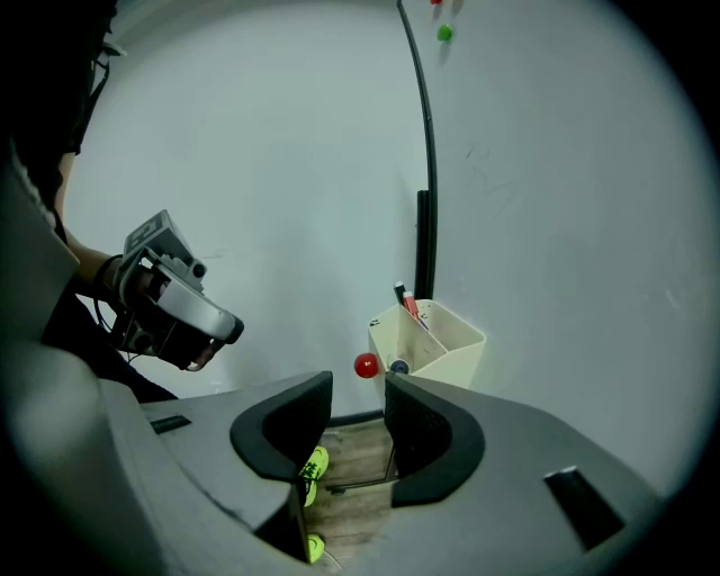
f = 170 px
Query: Depth order question: does the spot at (x=458, y=360) come after the cream holder at (x=450, y=343) going away from the camera? Yes or no?
Result: No
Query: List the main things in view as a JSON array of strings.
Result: ["whiteboard", "cream holder", "markers", "red magnet", "green magnet", "gripper jaws", "handheld device", "yellow-green shoes", "floor"]
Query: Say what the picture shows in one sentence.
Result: A gripper with black-tipped jaws faces a white board with a cream holder of markers and round magnets on it, while a person's hand holds another grey and black device at the left.
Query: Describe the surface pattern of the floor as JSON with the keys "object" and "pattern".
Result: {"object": "floor", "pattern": "wood grain"}
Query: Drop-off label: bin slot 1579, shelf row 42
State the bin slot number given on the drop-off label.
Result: Bin slot 1579
Query: What's farther from the viewpoint: the red magnet at (x=367, y=363) or the whiteboard markers at (x=410, y=305)?
Result: The whiteboard markers
